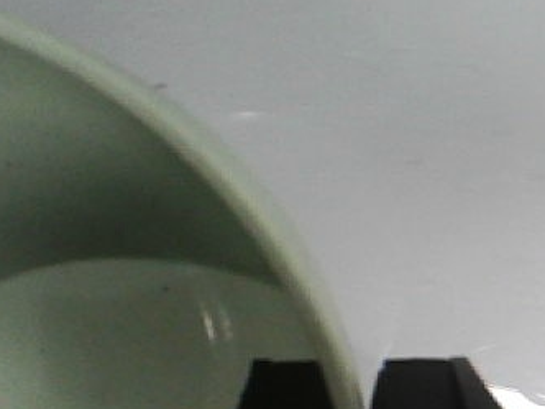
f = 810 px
i need the depth for the surface at <468, 309>
Options: 0.217 metres | 0.147 metres
0.217 metres
The surface at <537, 326> closer than 0.52 metres to the lens?
Options: Yes | No
Yes
How far does the camera sit from the surface at <242, 27>?
Options: 0.471 metres | 0.227 metres
0.227 metres
